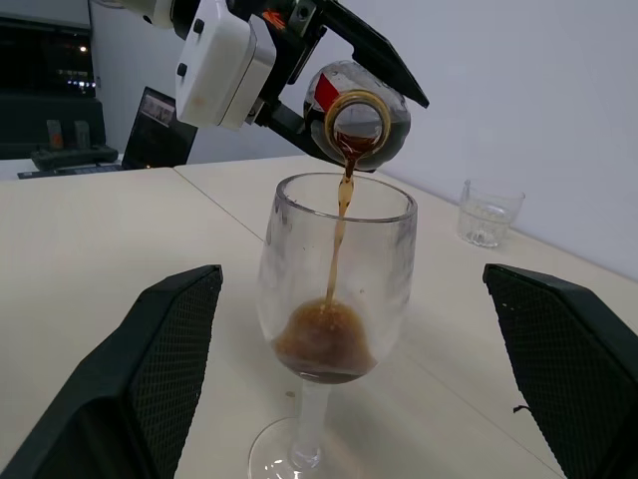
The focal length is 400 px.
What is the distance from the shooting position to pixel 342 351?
181mm

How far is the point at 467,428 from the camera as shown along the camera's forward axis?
0.289 meters

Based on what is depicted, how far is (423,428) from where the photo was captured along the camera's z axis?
28.1 cm

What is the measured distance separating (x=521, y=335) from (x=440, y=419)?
238mm

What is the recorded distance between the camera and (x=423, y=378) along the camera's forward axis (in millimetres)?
326

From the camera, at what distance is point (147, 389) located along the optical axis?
0.203 feet

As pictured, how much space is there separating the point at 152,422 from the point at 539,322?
0.074m

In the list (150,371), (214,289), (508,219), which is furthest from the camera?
(508,219)

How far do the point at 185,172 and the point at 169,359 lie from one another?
66.4 centimetres

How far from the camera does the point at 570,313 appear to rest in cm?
7.1

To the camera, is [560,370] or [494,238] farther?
[494,238]

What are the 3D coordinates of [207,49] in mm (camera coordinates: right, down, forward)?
(-42, -72, 152)

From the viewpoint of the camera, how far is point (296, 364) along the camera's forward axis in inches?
7.47

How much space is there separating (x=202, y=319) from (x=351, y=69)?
14.4 cm

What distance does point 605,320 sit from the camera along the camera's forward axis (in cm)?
6.9

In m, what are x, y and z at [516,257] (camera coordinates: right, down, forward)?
(0.293, 0.031, 0.582)

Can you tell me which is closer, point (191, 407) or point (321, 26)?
point (191, 407)

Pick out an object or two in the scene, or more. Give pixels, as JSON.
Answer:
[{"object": "clear stemmed wine glass", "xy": [334, 289]}, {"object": "small clear plastic bottle", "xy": [358, 112]}]
